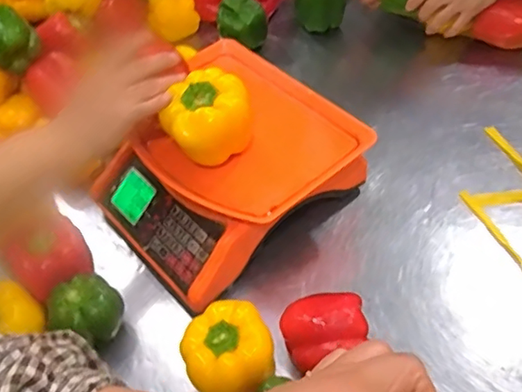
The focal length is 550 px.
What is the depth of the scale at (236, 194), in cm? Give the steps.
Endpoints: (135, 253), (318, 93)
Real size ≈ 31.0 cm
Apparent size = √((318 − 135)² + (253 − 93)²) = 243 px
Depth = focal length × real size ÷ apparent size = 550 × 31.0 ÷ 243 = 70.2 cm
